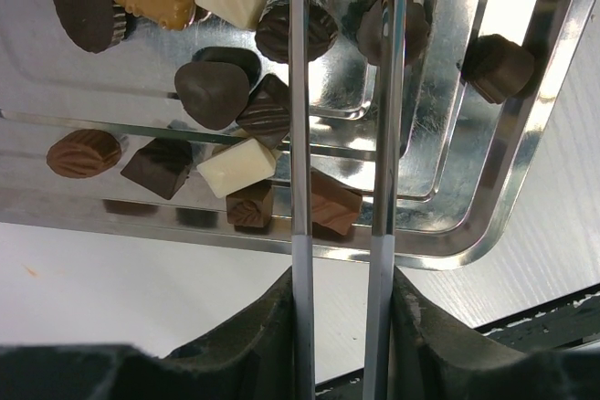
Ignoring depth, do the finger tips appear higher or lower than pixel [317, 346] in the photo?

higher

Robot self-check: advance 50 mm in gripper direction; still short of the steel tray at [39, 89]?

yep

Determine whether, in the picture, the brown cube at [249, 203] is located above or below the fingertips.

above

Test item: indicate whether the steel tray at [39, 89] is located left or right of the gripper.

left

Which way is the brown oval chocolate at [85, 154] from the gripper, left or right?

left

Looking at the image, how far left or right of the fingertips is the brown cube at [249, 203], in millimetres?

51 mm to the left

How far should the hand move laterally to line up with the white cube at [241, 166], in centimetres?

5.2 cm to the left

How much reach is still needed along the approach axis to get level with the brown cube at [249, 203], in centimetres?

roughly 6.4 cm

